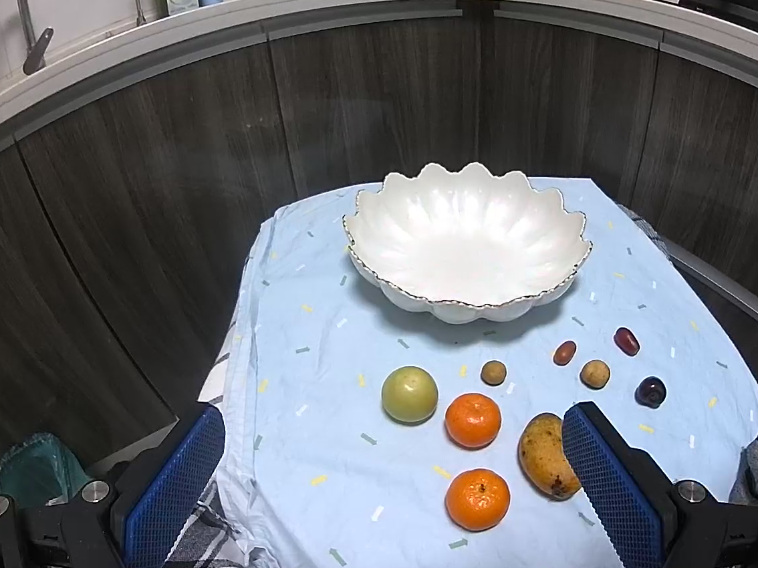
Query: With x increasing rightward in the image, would sorting the list [the yellow mango, the green apple] by ascending x leave it unchanged?
Result: No.
Query: To increase the gap between the green apple and the yellow mango by moving only the green apple, do I sweep it right or left in the image?
Result: Left.
